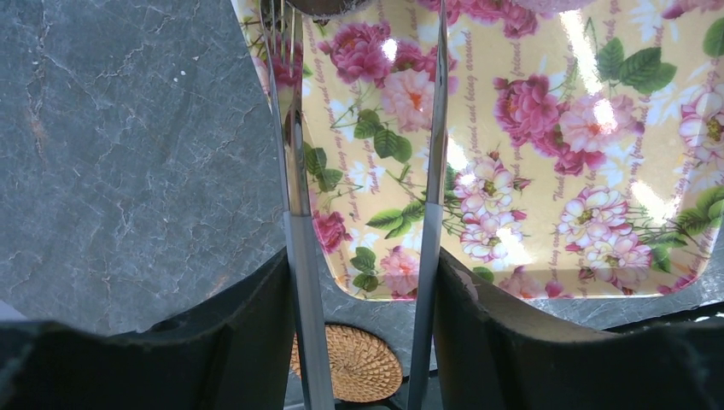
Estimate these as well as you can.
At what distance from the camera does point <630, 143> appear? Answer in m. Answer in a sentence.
Measured from the camera, point <630, 143> is 0.179 meters away.
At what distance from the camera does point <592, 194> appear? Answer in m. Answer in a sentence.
Measured from the camera, point <592, 194> is 0.197 meters away.
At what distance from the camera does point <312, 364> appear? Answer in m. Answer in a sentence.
Measured from the camera, point <312, 364> is 0.117 meters away.
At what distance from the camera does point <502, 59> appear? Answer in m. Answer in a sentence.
Measured from the camera, point <502, 59> is 0.169 meters away.
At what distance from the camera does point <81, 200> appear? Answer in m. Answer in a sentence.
Measured from the camera, point <81, 200> is 0.289 meters away.
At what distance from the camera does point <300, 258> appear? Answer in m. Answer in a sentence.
Measured from the camera, point <300, 258> is 0.121 meters away.
